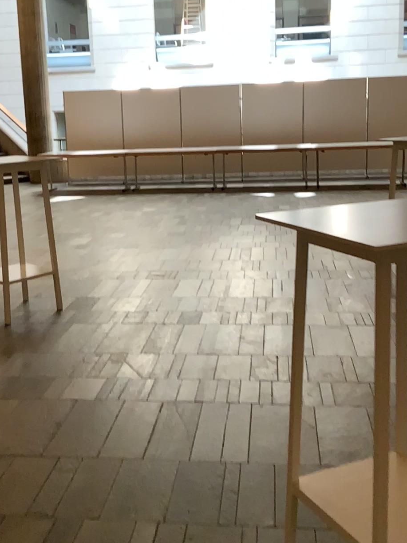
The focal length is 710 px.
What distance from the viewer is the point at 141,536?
8.62 ft

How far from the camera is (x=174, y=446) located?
3282 mm

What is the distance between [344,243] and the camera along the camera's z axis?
2.02m

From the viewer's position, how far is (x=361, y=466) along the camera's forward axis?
2585 mm

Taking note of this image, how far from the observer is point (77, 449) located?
3269mm

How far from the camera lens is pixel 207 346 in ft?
15.0

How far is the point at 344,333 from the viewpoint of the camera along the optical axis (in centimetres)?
471

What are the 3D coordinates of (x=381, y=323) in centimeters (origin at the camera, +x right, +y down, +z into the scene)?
(47, 14, 194)

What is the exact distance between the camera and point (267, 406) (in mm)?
3689

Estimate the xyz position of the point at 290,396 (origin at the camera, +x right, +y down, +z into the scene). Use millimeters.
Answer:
(274, 391, 2287)

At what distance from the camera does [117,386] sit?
3.97m

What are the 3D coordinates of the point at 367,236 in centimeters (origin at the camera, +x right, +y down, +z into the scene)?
(46, -10, 200)
